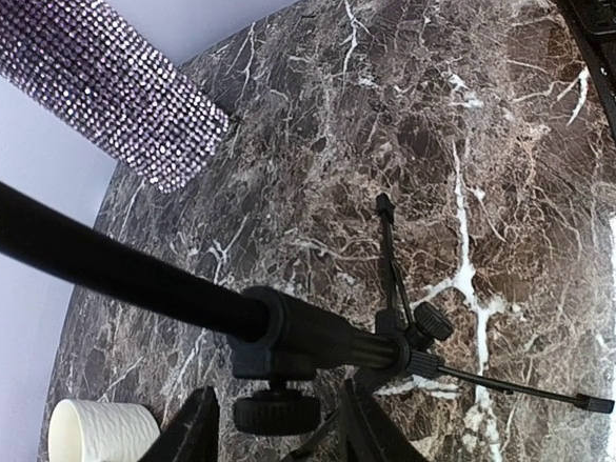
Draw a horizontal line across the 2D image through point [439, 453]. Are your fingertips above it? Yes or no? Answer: Yes.
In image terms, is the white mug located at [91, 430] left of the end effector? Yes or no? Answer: yes
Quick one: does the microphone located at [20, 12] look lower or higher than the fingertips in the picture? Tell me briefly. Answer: The microphone located at [20, 12] is higher in the picture.
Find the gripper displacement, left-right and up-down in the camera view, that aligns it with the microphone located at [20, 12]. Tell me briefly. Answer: You'd go 66 mm to the left and 106 mm up.
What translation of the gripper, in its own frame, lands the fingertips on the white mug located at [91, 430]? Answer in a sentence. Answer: It's 154 mm to the left, 179 mm down and 80 mm forward in the gripper's frame.
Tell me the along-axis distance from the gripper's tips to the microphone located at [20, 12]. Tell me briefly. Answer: 19 mm ahead.
